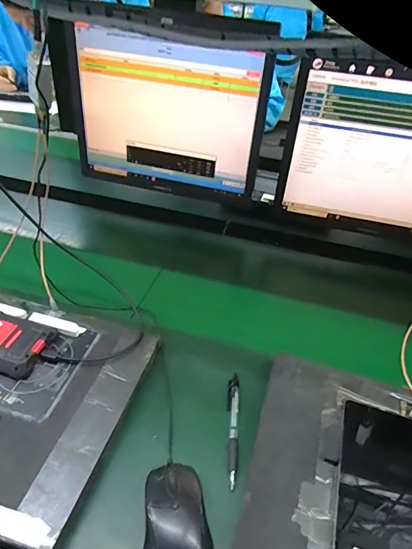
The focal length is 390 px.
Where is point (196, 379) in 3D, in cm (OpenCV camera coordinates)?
(-1.2, 13.5, 50.4)

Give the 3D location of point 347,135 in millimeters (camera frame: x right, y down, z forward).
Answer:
(229, -224, 632)

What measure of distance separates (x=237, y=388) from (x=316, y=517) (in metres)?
0.166

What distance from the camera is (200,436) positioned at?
45.2 centimetres

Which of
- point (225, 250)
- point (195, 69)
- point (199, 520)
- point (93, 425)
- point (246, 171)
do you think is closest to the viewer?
point (199, 520)

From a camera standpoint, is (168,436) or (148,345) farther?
(148,345)

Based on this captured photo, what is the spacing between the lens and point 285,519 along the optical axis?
373mm

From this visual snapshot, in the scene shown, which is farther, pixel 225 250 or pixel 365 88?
pixel 225 250

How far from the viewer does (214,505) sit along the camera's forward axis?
1.315 ft

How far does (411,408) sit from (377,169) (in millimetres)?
391

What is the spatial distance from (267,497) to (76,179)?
2.822 feet

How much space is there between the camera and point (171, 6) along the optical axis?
62.5 cm

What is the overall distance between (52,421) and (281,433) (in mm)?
251

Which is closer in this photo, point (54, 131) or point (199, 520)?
point (199, 520)

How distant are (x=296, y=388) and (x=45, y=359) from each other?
1.009 ft

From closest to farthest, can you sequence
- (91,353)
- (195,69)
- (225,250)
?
1. (91,353)
2. (195,69)
3. (225,250)

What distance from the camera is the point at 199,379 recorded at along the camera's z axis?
1.656 feet

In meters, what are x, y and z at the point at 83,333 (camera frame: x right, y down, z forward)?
(-0.161, 0.077, 0.515)

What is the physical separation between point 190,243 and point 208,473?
1.630ft

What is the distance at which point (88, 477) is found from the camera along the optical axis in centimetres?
38.7

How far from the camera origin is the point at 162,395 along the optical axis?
484 mm

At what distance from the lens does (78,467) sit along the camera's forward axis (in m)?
0.392

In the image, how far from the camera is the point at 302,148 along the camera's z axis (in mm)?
662
